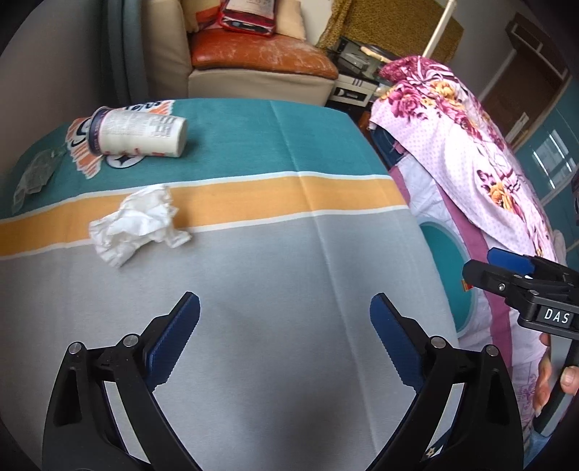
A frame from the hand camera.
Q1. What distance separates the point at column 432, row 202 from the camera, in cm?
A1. Close to 49.6 cm.

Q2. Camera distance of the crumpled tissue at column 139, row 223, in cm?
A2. The camera is 13.4 cm from the crumpled tissue at column 139, row 223.

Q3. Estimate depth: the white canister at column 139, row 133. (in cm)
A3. Looks like 16.6 cm.

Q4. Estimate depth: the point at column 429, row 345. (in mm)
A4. Around 64 mm.

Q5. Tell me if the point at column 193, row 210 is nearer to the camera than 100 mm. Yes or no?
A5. No

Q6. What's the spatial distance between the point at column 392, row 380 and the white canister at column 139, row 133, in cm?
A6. Just about 33.8 cm.

